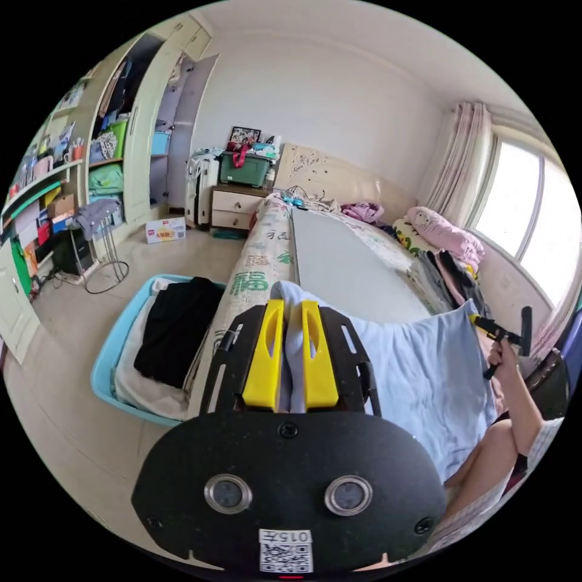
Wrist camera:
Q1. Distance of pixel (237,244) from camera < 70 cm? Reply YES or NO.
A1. NO.

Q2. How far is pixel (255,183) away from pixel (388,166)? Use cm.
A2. Approximately 163.6 cm.

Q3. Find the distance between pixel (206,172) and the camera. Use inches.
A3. 45.8 in.

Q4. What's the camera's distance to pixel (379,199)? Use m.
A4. It's roughly 1.765 m from the lens.

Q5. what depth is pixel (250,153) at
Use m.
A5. Depth: 1.230 m.

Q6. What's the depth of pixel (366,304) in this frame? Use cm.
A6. The camera is 39.4 cm from pixel (366,304).

